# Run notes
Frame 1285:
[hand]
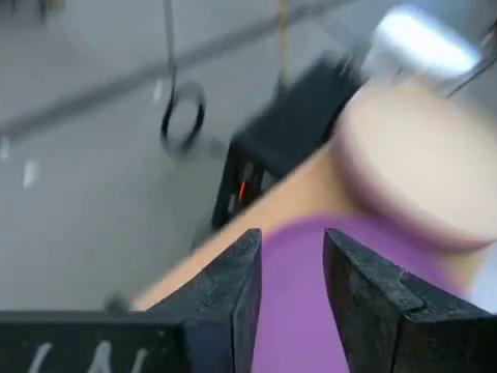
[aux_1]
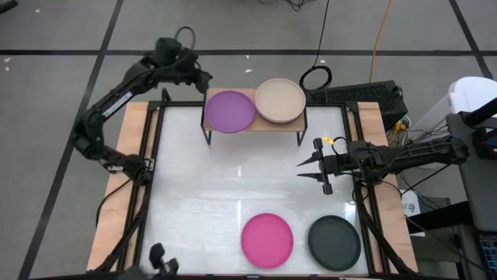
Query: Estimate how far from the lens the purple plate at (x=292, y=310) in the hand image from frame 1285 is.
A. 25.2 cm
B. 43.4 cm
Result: A. 25.2 cm
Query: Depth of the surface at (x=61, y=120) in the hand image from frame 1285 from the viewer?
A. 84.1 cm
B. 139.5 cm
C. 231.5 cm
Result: B. 139.5 cm
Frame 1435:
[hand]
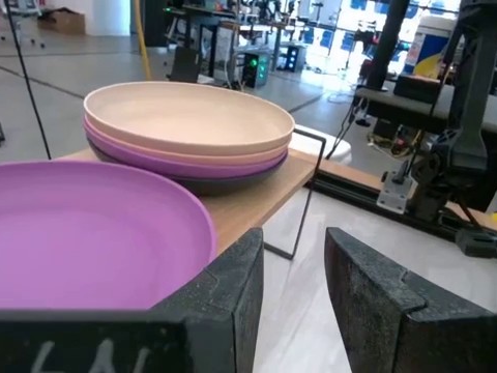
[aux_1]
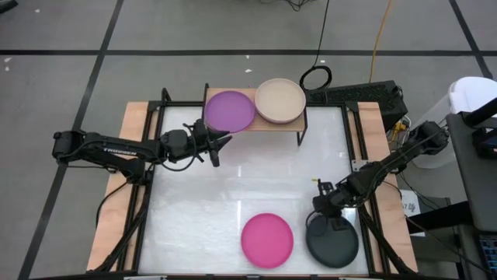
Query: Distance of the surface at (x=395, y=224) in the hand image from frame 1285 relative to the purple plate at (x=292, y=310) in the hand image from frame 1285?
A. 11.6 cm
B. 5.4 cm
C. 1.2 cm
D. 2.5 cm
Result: A. 11.6 cm
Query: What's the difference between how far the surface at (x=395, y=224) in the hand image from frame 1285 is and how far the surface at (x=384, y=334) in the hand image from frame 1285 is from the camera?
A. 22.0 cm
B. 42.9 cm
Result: A. 22.0 cm
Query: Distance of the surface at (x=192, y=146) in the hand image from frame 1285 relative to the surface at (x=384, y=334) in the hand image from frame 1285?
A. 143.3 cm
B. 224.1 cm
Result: A. 143.3 cm
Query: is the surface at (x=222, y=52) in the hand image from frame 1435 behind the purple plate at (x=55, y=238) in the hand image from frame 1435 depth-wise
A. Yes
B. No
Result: A. Yes
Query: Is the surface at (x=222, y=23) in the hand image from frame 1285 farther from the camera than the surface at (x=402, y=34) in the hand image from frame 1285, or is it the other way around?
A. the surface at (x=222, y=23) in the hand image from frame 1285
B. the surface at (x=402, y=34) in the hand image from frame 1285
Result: A. the surface at (x=222, y=23) in the hand image from frame 1285
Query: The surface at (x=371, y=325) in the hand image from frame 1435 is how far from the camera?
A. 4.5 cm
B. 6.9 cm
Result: B. 6.9 cm
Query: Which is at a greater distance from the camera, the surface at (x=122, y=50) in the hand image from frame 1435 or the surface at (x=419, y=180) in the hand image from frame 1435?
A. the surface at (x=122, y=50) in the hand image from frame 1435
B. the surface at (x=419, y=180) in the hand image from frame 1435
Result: A. the surface at (x=122, y=50) in the hand image from frame 1435
